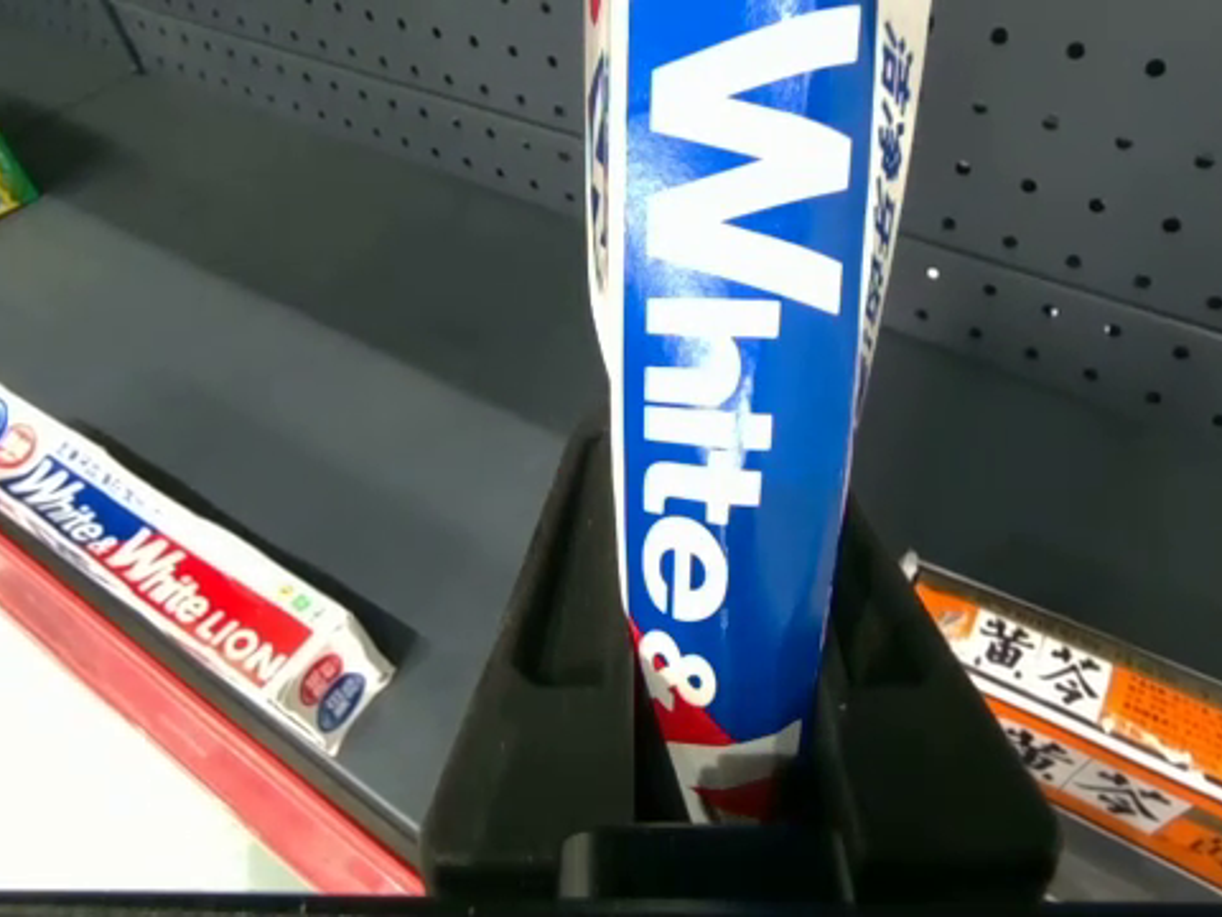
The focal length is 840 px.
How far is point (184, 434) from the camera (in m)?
0.360
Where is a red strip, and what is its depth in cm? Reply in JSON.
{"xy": [319, 841], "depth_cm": 26.9}
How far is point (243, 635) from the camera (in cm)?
24.8
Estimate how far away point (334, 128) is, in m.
0.492
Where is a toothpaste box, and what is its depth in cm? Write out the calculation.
Pixel: (268, 632)
Endpoints: (116, 594), (180, 508)
Size in pixels = √((180 - 116)² + (594 - 508)²) = 107 px
Real size ≈ 3.3 cm
Distance from the camera = focal length · real size / size in pixels = 840 · 3.3 / 107 = 25.9 cm
